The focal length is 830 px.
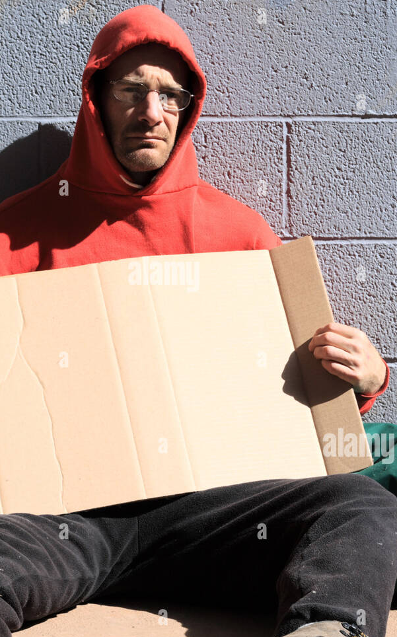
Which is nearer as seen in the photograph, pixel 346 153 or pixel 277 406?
pixel 277 406

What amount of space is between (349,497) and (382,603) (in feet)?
0.79

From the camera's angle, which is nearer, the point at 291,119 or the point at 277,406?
the point at 277,406

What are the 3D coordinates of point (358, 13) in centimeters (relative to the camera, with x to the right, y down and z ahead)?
(49, -93, 253)

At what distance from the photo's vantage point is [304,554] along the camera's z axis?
164 cm

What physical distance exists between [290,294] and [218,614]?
2.54ft

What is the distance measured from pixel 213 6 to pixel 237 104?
0.30 meters

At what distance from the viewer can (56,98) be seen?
2.49 metres

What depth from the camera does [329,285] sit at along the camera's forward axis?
258cm

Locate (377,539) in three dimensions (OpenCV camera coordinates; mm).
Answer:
(352, 435, 1657)

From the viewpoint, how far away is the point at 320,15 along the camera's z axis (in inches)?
99.3

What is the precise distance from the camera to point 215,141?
2.54 meters

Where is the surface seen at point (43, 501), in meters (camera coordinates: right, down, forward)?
(-0.34, 0.40, 1.82)

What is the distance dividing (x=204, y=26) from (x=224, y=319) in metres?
1.01

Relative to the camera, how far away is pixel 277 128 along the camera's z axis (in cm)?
254

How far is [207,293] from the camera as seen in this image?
2.05 m

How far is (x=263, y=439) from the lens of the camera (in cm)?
194

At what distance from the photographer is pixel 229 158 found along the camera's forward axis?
2.55 metres

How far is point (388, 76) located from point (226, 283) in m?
0.96

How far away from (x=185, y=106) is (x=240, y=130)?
32 cm
